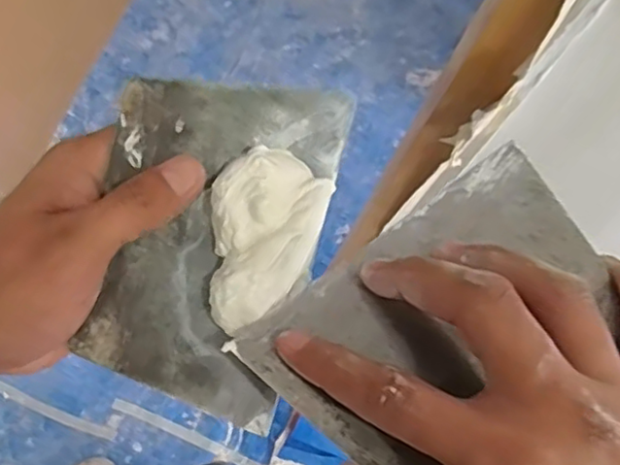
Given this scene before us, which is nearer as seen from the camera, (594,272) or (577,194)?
(594,272)

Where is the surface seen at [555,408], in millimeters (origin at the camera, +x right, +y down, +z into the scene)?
(73, 55, 203)

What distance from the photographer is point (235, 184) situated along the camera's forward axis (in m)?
0.258

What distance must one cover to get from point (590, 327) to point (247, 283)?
12.1cm

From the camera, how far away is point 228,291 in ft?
0.842

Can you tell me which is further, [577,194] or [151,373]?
[577,194]

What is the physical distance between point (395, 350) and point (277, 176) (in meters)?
0.084

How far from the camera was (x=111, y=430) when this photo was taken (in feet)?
4.412

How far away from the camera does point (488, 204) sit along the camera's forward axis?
27.9cm

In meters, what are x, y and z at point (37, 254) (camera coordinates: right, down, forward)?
(-0.102, 0.009, 0.227)

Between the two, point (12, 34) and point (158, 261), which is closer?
point (158, 261)

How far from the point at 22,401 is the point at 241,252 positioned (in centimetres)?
128.4

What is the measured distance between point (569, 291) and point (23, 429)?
4.495ft

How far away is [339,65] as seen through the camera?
5.829 ft

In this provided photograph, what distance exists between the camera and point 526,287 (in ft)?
0.766

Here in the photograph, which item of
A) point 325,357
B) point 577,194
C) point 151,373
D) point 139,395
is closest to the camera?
point 325,357

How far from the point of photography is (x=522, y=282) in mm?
234

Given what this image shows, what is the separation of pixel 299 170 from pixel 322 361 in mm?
82

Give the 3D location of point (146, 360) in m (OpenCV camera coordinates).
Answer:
(-0.071, 0.056, 0.261)

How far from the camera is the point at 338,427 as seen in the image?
24.1 cm

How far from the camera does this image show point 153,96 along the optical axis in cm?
26.2

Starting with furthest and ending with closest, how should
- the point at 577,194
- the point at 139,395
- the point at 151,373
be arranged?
the point at 139,395 → the point at 577,194 → the point at 151,373

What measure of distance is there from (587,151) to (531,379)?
0.300 meters
